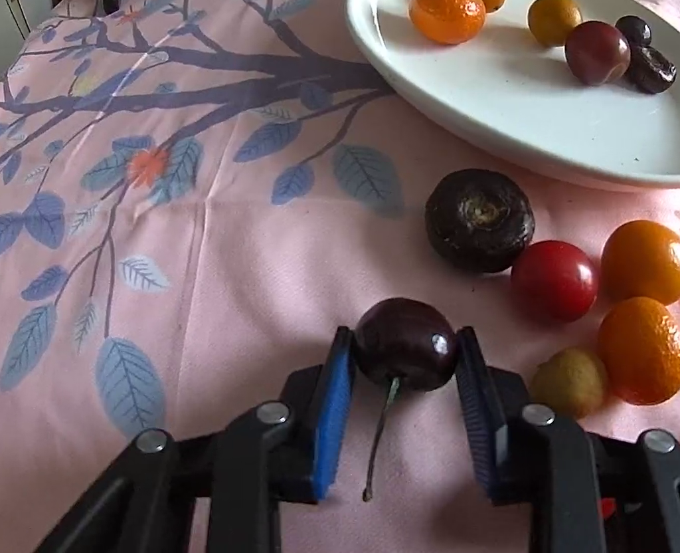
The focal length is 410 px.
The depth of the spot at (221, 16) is 10.1 in.
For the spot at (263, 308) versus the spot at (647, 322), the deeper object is the spot at (263, 308).
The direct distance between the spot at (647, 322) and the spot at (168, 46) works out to 12.6 in.
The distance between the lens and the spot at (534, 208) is 6.2 in.
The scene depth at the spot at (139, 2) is 11.8 in.
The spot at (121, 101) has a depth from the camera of 8.5 in.
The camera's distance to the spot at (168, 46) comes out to 9.6 in.
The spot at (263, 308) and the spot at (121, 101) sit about 7.0 in from each other.
